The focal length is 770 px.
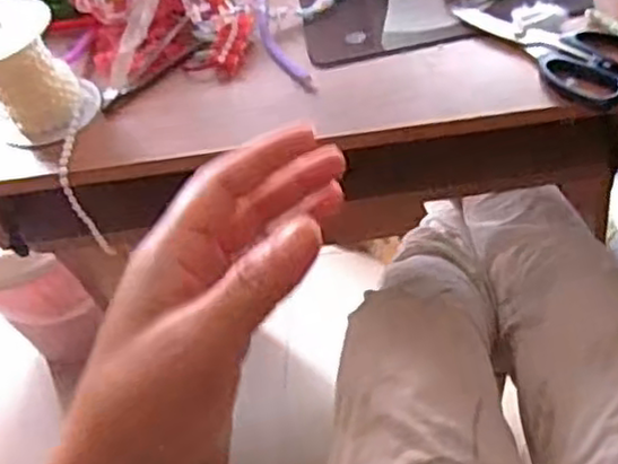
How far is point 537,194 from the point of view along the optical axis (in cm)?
70.0

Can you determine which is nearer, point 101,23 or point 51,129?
point 51,129

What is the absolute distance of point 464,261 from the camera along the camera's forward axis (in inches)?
27.70

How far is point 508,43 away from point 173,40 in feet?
0.941

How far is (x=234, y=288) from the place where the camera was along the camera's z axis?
28.5 cm

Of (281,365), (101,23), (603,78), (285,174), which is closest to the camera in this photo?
(285,174)

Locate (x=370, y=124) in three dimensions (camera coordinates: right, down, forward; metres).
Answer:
(0.049, -0.085, 0.612)

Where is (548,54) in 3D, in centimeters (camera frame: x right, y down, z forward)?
(18.7, -14.0, 58.0)

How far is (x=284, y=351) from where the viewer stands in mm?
1340

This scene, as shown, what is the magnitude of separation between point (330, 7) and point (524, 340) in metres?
0.333

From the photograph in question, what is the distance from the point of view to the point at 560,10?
1.985 ft

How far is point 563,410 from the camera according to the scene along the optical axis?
22.15 inches

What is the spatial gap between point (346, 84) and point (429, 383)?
24.6 cm

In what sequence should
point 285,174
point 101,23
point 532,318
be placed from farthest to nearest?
point 101,23
point 532,318
point 285,174

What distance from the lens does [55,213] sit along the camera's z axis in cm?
71.8

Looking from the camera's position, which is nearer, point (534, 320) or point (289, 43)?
point (534, 320)

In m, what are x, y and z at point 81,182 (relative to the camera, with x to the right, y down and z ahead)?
(-0.167, -0.038, 0.623)

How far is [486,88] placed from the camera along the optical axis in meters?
0.591

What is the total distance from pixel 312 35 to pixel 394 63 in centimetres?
8.4

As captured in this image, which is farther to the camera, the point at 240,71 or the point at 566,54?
the point at 240,71

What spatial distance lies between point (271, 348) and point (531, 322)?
0.776 meters

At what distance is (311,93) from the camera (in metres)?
0.629

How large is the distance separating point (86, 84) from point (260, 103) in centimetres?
13.7
